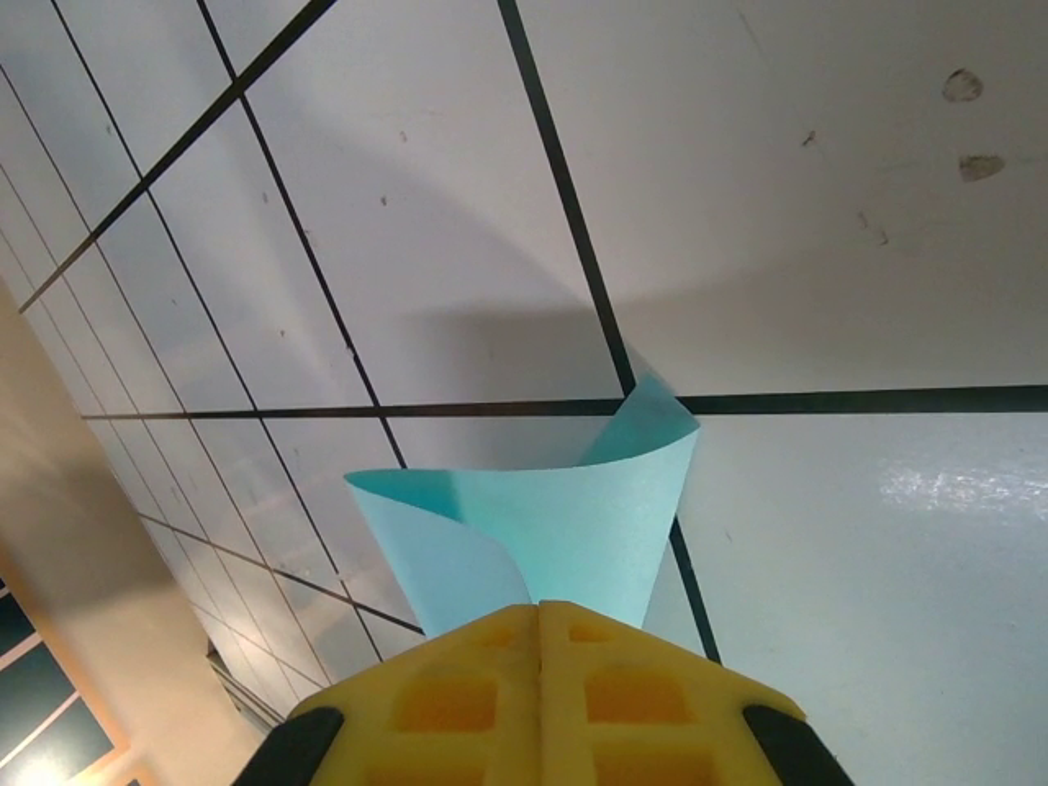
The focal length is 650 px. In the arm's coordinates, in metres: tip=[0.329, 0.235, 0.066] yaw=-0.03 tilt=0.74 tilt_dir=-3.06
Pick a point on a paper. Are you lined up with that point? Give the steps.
Paper: at (478, 541)
Where the gripper would land, going straight down: (715, 469)
Offset right in the picture ≈ -0.027 m
Offset up in the picture ≈ -0.008 m
Picture right, in the arm's axes = (cos(yaw), sin(yaw)) = (cos(-0.03), sin(-0.03)) = (1.000, -0.030)
Picture up, in the arm's axes = (-sin(yaw), cos(yaw)) = (0.030, 1.000)
Move = offset right × picture right + offset up × picture up = -0.027 × (1.000, -0.030) + (-0.008) × (0.030, 1.000) = (-0.027, -0.007) m
Goal = tip + move = (0.329, 0.235) + (-0.027, -0.007) = (0.302, 0.228) m
Distance to move = √((-0.027)² + (-0.007)²) = 0.028 m
Lined up (within 0.02 m)? 0.028 ≥ 0.02, so no
